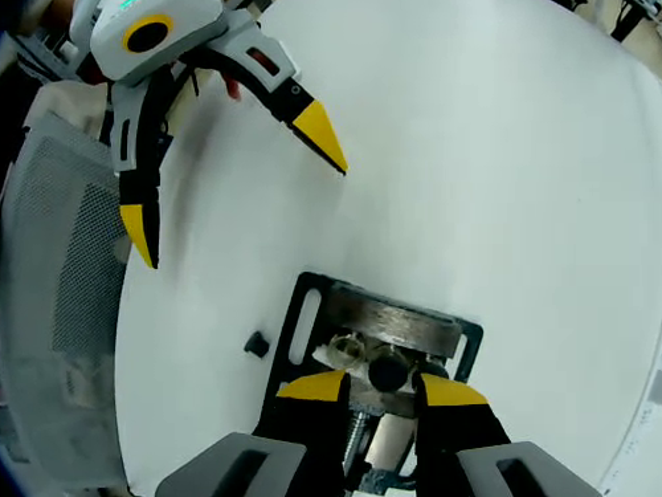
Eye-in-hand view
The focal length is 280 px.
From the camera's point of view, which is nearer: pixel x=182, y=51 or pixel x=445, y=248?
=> pixel x=182, y=51
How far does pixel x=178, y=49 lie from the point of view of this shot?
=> 115 mm
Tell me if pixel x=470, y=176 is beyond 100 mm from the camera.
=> yes
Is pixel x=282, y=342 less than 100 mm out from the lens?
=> no
